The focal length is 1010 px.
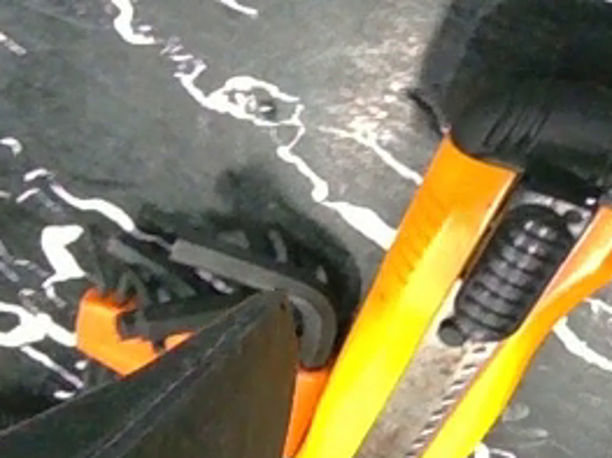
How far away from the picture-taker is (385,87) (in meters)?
0.160

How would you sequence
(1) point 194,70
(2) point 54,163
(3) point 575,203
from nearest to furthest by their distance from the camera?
(3) point 575,203
(1) point 194,70
(2) point 54,163

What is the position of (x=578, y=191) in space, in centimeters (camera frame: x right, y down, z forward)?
(3.7, -0.5, 13.5)

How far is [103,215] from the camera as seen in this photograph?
0.206 metres

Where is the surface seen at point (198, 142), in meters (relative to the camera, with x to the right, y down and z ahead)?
(-0.018, -0.015, 0.184)

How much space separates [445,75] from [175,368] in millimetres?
65

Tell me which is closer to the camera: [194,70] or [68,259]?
[194,70]

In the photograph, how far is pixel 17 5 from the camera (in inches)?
7.17

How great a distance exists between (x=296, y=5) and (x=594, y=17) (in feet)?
0.153

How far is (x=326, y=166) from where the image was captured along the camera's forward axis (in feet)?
0.575

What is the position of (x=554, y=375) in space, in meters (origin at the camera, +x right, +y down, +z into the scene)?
(0.046, 0.027, 0.183)

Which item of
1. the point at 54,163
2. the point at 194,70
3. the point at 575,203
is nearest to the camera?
the point at 575,203

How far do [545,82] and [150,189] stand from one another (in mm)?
85

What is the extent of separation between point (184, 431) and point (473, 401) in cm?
8.2

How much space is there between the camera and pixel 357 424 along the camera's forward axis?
0.624ft

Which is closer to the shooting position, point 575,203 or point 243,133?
point 575,203

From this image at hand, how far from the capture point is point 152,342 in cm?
20.0

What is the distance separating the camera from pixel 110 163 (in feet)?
0.646

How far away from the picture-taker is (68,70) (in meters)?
0.187

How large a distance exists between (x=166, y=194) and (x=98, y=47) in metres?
0.030

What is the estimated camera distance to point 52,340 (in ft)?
0.790

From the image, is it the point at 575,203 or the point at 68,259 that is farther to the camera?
the point at 68,259
